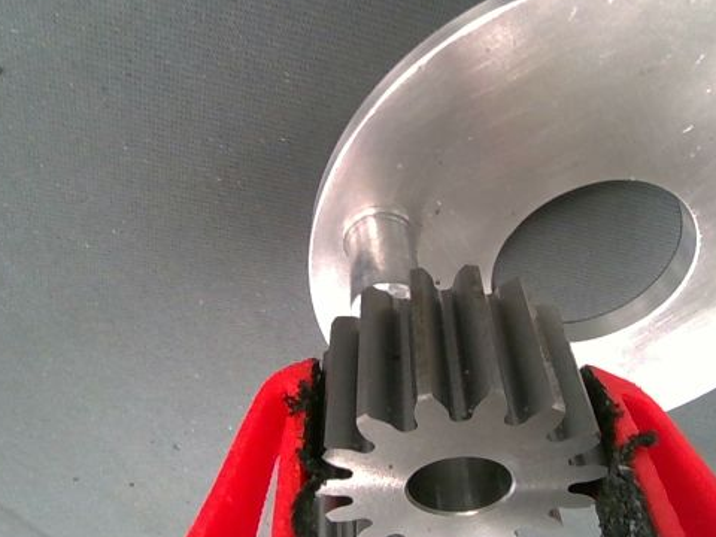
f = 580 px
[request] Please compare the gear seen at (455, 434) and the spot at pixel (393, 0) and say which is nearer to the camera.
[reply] the gear seen at (455, 434)
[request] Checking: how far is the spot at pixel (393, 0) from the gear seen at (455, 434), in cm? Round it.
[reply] about 8 centimeters
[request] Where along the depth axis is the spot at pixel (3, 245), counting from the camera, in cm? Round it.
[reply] about 13 centimeters
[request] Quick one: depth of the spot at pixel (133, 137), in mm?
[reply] about 120 millimeters
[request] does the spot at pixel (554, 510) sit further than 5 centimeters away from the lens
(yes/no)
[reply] yes
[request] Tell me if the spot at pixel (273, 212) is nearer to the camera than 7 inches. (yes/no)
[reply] yes
